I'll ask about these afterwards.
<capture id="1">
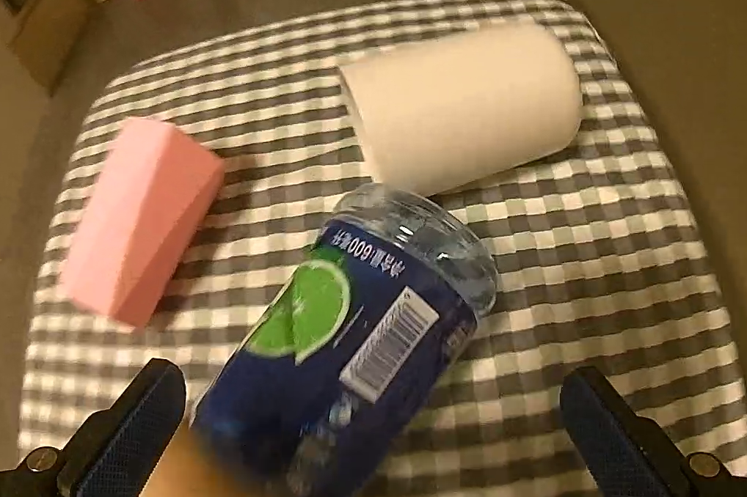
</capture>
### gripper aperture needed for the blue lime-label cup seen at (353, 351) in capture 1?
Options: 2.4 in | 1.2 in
2.4 in

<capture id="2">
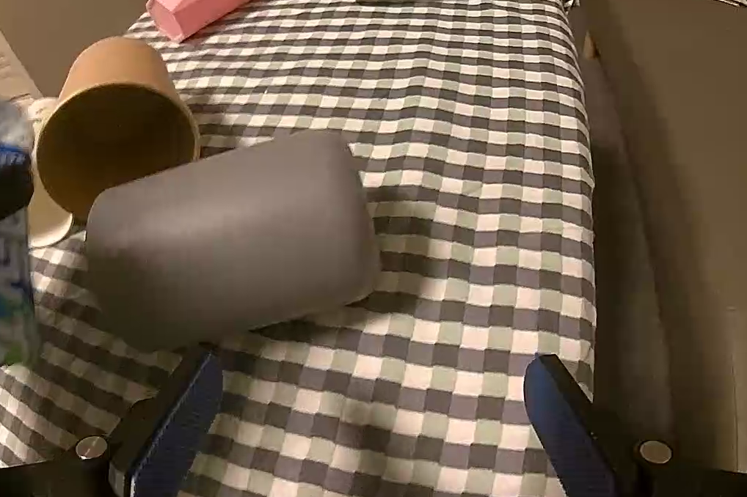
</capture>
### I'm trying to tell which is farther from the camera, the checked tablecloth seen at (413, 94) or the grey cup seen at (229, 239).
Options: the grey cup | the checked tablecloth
the checked tablecloth

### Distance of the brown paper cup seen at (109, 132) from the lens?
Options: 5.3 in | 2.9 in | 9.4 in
9.4 in

